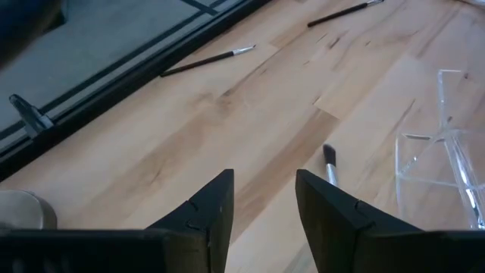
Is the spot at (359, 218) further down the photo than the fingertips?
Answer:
yes
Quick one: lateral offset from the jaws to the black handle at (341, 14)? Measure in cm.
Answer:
right 14.1
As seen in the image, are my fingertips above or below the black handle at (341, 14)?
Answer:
below
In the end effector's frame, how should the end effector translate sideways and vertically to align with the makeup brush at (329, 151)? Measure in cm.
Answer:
right 7.5 / down 4.1
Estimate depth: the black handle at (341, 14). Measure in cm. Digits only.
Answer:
38.2
